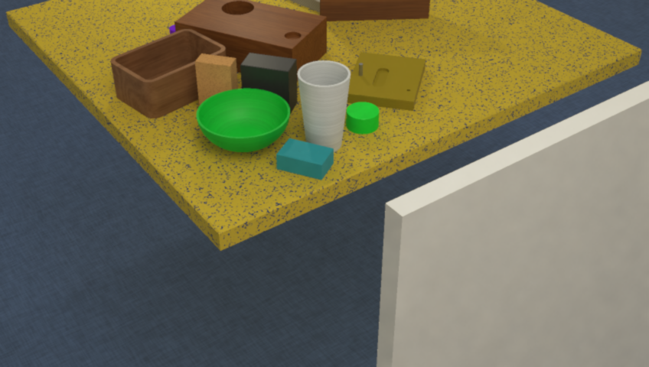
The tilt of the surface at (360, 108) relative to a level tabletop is 0°.
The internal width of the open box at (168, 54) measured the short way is 8.7 cm.
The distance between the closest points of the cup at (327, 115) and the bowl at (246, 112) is 1.8 cm.
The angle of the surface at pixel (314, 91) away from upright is 6°.
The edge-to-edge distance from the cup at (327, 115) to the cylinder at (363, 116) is 2.1 cm.
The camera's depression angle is 37°.
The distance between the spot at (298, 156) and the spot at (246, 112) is 14.4 cm.
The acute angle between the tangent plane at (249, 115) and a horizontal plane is 42°.
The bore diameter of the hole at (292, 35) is 2.5 cm.
